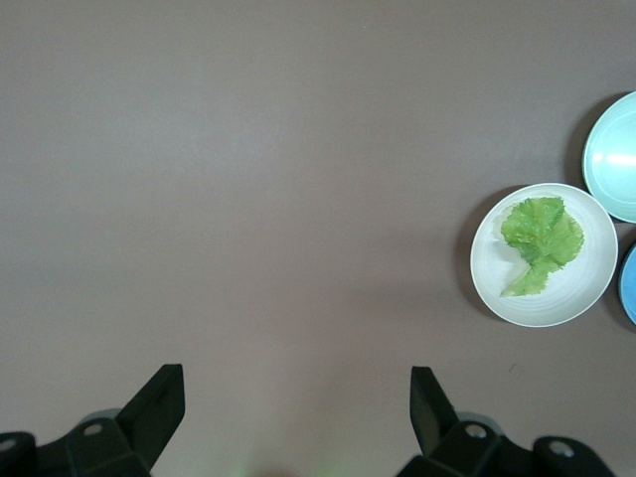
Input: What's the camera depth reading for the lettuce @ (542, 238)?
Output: 59.2 cm.
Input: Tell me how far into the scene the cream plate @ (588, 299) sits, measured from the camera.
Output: 59.6 cm.
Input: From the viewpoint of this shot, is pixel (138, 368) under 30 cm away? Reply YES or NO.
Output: NO.
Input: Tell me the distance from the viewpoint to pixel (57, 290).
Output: 63.2 cm.
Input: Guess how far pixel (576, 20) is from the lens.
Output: 56.0 cm.
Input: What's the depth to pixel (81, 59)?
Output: 57.6 cm.
